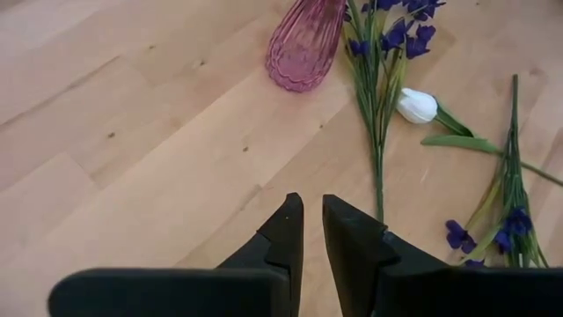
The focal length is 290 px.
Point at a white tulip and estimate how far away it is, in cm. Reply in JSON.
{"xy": [416, 105], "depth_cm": 30.7}
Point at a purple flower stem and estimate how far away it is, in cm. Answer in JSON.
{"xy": [379, 165], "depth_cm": 29.5}
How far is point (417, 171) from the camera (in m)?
0.309
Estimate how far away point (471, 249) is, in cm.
28.9
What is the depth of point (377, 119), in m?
0.315
